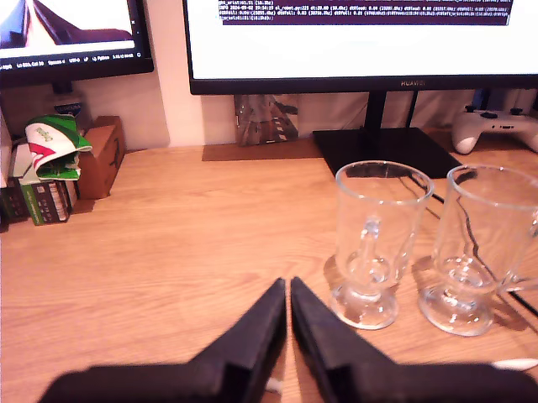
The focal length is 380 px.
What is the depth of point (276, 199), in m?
0.449
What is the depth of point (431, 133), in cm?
65.2
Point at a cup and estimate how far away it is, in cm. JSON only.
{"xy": [378, 191], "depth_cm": 27.4}
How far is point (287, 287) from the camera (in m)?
0.280
